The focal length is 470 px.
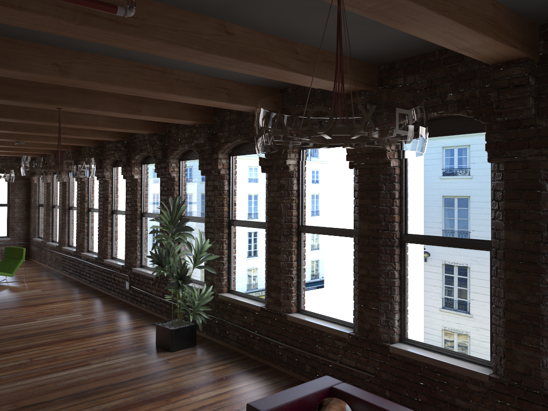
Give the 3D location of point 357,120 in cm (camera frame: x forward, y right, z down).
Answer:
(184, 32, -25)

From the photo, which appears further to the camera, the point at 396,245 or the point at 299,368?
the point at 299,368

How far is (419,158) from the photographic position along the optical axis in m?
4.54

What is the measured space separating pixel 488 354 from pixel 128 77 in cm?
405

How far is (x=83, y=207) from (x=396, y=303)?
8.86 meters

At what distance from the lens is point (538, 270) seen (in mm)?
3526

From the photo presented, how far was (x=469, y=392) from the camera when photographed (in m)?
3.92

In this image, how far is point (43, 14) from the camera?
267 cm

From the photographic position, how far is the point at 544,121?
3475mm

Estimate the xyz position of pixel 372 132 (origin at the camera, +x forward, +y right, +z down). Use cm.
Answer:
(185, 39, -20)

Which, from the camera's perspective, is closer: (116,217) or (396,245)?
(396,245)

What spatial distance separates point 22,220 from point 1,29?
12.9 metres

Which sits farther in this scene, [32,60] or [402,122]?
[32,60]

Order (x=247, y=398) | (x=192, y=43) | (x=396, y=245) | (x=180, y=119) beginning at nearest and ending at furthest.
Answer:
(x=192, y=43)
(x=396, y=245)
(x=247, y=398)
(x=180, y=119)

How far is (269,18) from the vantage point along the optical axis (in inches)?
134

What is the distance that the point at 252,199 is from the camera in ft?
21.4

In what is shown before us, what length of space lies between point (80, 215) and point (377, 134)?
1079cm

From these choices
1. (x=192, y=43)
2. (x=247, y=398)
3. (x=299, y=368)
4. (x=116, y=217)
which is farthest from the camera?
(x=116, y=217)

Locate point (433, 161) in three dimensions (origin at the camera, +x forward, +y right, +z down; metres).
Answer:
(4.43, 1.49, -0.21)

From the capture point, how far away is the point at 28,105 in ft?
17.8

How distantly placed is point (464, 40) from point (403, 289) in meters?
2.49

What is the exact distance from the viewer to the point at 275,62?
3.78 m

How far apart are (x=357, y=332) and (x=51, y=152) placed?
33.7ft
